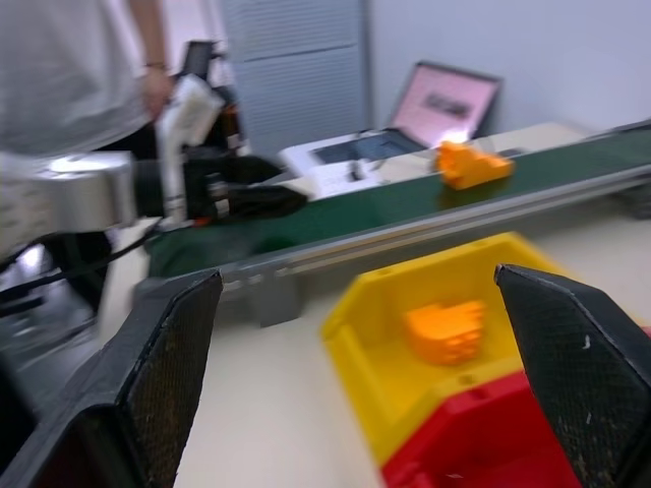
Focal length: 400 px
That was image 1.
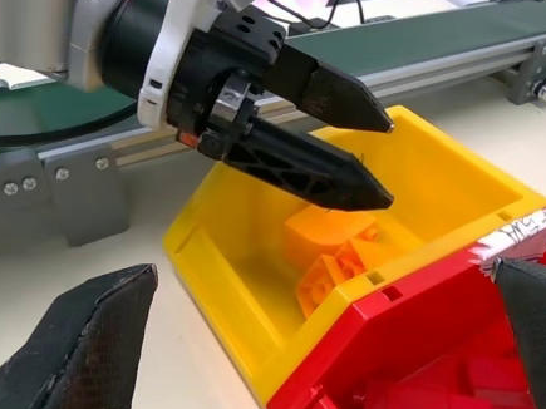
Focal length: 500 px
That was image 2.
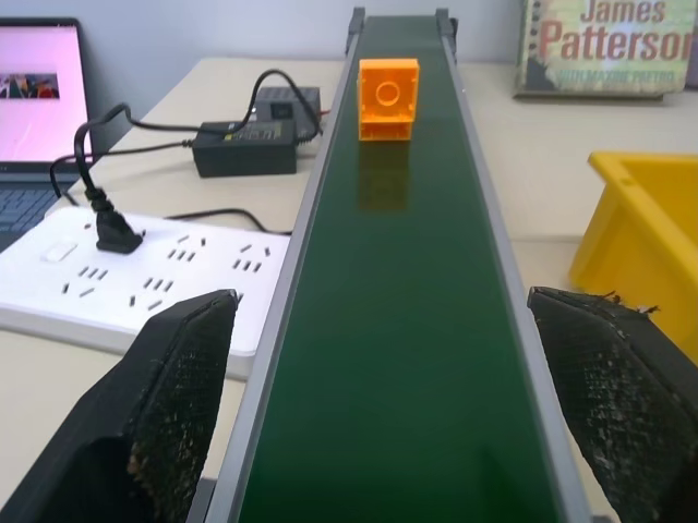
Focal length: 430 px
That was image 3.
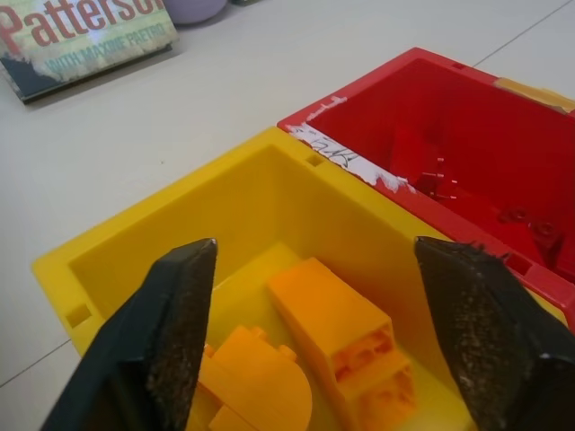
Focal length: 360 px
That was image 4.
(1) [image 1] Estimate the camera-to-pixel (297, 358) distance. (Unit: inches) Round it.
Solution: 13 inches
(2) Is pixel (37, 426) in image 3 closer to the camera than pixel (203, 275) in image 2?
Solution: yes
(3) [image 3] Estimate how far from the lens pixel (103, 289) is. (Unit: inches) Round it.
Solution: 9 inches
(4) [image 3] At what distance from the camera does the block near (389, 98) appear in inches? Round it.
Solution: 9 inches
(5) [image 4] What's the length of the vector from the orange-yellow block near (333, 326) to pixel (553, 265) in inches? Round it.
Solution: 5 inches
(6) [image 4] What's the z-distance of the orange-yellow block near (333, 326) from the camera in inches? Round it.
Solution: 6 inches
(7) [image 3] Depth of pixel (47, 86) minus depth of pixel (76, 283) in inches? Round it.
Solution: 18 inches
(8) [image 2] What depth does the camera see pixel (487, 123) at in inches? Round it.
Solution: 19 inches
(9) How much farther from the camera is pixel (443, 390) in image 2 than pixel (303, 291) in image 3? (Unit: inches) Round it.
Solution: 3 inches
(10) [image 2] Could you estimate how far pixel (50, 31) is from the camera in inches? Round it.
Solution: 8 inches
